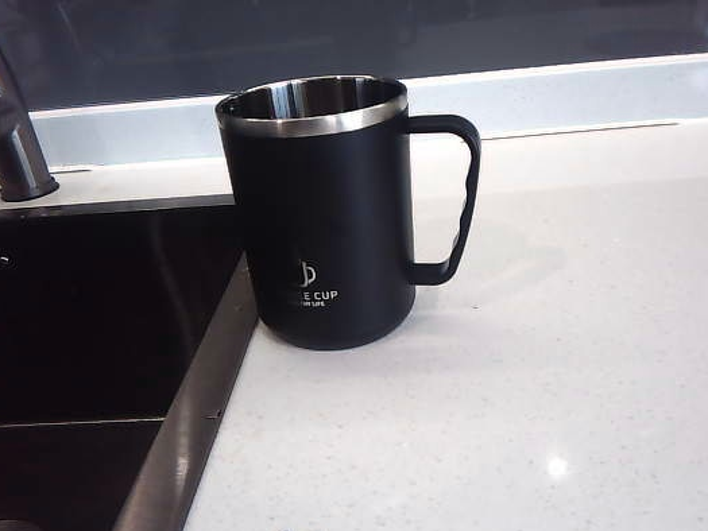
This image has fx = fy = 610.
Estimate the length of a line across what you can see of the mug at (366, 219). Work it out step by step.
Actual span ≈ 12.8 cm
Edge pixels: (337, 75), (390, 330)
Span in the image = sqrt((390 - 337)^2 + (330 - 75)^2) = 260 px
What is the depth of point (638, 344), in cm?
28.3
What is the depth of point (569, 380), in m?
0.27
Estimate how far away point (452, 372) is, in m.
0.28
